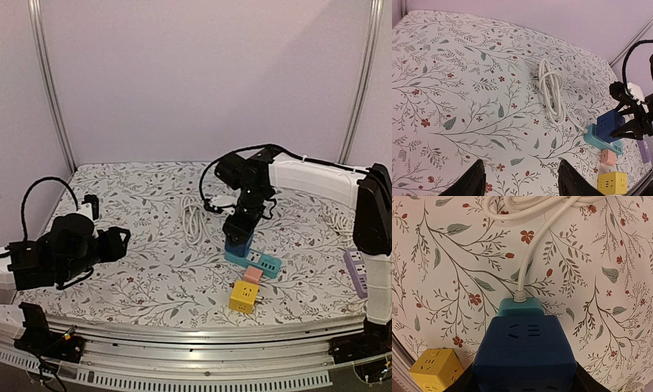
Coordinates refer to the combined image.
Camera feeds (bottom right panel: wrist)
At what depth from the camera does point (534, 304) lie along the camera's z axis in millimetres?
145

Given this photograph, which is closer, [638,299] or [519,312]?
[519,312]

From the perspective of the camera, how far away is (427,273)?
0.150 meters

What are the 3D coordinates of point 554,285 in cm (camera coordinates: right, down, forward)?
(3.7, -0.9, 16.3)

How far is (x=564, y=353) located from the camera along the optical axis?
72 millimetres

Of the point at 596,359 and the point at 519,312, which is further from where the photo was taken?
the point at 596,359

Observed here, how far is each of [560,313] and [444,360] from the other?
0.554ft

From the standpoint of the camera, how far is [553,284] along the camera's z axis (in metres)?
0.162

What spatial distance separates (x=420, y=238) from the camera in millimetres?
137

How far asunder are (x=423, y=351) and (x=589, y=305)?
272 millimetres

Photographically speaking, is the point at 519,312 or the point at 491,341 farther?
the point at 519,312

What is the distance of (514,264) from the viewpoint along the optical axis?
154 millimetres

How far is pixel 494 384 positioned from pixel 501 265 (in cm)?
12.0

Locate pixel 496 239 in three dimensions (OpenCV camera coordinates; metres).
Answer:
(-0.030, -0.060, 0.146)

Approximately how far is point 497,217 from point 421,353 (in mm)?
243

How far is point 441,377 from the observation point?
131 mm

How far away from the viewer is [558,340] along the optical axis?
84mm
